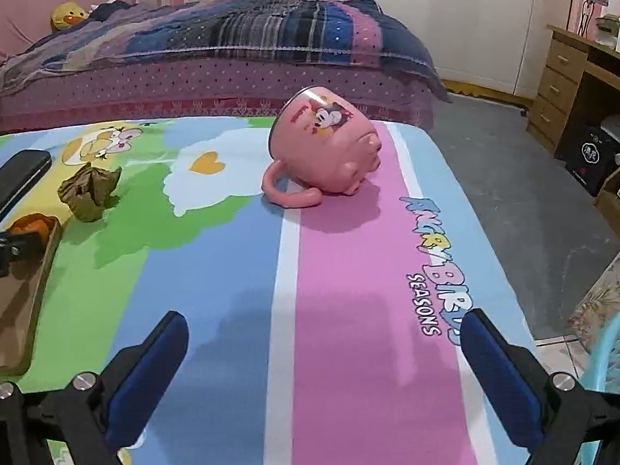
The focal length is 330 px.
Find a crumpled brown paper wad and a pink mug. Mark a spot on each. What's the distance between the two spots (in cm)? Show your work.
Crumpled brown paper wad: pixel (90, 188), depth ≈ 22.3 cm
Pink mug: pixel (327, 147), depth ≈ 24.5 cm
Difference across the image ≈ 19.5 cm
Depth difference = 24.5 − 22.3 = 2.2 cm
Straight-line distance = √(difference across the image² + depth difference²) = √(19.5² + 2.2²) = 19.6 cm
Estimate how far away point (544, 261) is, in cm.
93.7
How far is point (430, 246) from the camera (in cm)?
23.7
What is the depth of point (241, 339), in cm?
17.4
